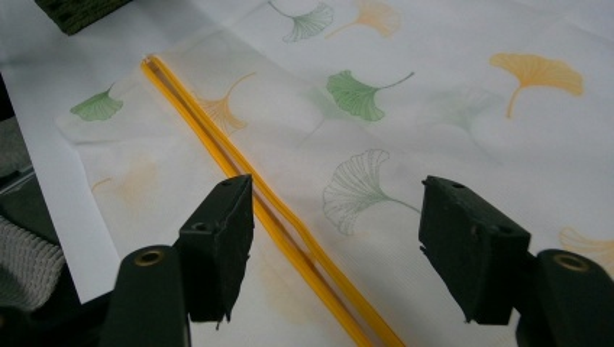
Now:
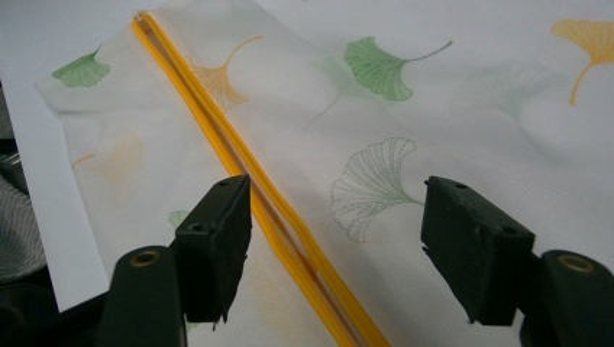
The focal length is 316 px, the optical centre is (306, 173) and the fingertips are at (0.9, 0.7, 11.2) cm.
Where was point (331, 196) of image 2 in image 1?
[323, 199]
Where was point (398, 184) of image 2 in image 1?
[377, 186]
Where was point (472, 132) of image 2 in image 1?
[434, 142]
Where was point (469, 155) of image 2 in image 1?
[433, 161]
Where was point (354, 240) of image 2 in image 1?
[344, 234]
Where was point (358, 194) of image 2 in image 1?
[345, 196]
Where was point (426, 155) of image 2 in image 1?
[398, 162]
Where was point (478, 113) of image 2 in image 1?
[438, 128]
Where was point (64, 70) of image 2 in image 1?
[81, 106]
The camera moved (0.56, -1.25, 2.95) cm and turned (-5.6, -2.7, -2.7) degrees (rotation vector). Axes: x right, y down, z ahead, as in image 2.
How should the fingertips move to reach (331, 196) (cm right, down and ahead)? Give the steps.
Match in image 1: (323, 199)
Lens distortion: small
Corrected for the turn = (323, 199) rotated by (5.6, 2.7, 2.7) degrees = (337, 169)
Parallax in y = 169 − 196 = -27 px
Pixels from centre = 169 − 173 = -4 px
Depth = (focal length × move down − pixels from centre × move ahead) / parallax = (316 × (-1.25) − (-4) × 2.95) / (-27) = (-395 − (-11.8)) / (-27) = -383.2 / (-27) = 14.2 cm
Right of the camera = (x − centre x) × depth / focal length = (331 − 306) × 14.2 / 316 = 1.1 cm
Down from the camera = (y − centre y) × depth / focal length = (196 − 173) × 14.2 / 316 = 1.0 cm
Offset = (right, down, depth) − fingertips = (1.1, 1.0, 14.2) − (0.9, 0.7, 11.2) = (0.2, 0.3, 3.0) cm
Between the fingers? no
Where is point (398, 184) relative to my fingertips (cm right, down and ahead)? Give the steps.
Match in image 1: (377, 186)
Lens distortion: small
Corrected for the turn = (377, 186) rotated by (5.6, 2.7, 2.7) degrees = (393, 159)
Parallax in y = 159 − 184 = -25 px
Pixels from centre = 159 − 173 = -14 px
Depth = (focal length × move down − pixels from centre × move ahead) / parallax = (316 × (-1.25) − (-14) × 2.95) / (-25) = (-395 − (-41.3)) / (-25) = -353.7 / (-25) = 14.1 cm
Right of the camera = (x − centre x) × depth / focal length = (398 − 306) × 14.1 / 316 = 4.1 cm
Down from the camera = (y − centre y) × depth / focal length = (184 − 173) × 14.1 / 316 = 0.5 cm
Offset = (right, down, depth) − fingertips = (4.1, 0.5, 14.1) − (0.9, 0.7, 11.2) = (3.2, -0.2, 2.9) cm
Between the fingers? no
